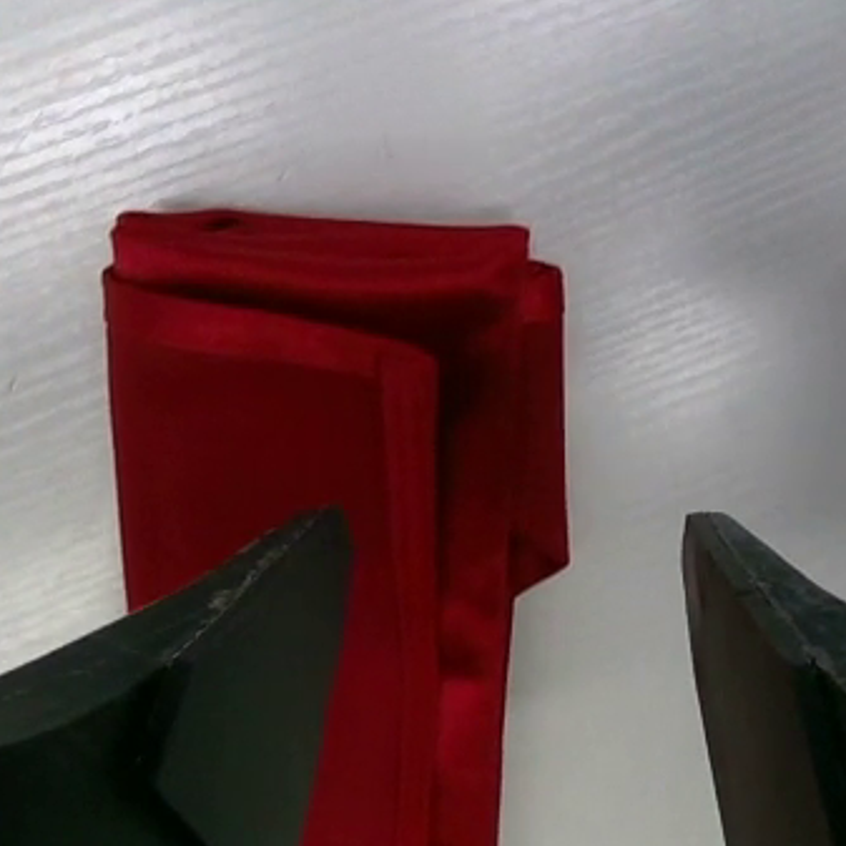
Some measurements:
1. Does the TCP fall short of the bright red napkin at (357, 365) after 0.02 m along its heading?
yep
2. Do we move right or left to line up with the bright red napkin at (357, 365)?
Left, as far as I can tell.
